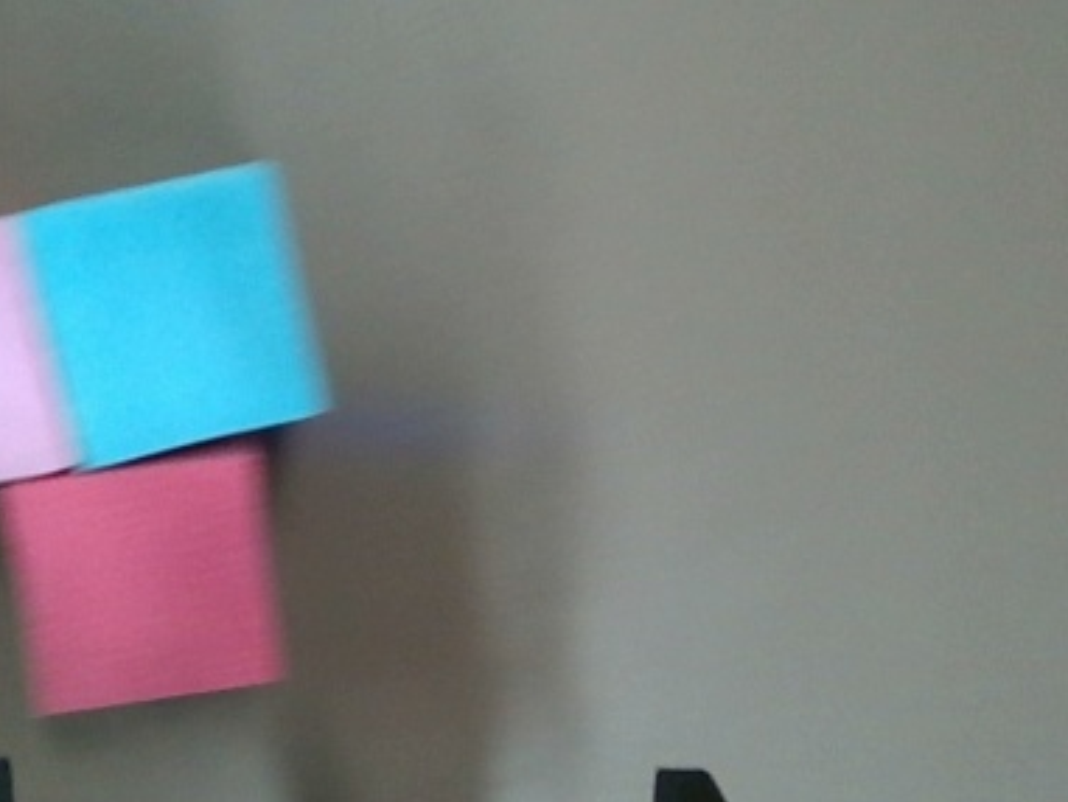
> I'd like to know the width of the light blue cube at <175, 301>. No need to be exact.
6 centimeters
> Is the pink cube at <144, 576>'s width bigger than 14 centimeters?
no
> The pink cube at <144, 576> is how far from the light blue cube at <175, 301>? No need to be exact.
7 centimeters
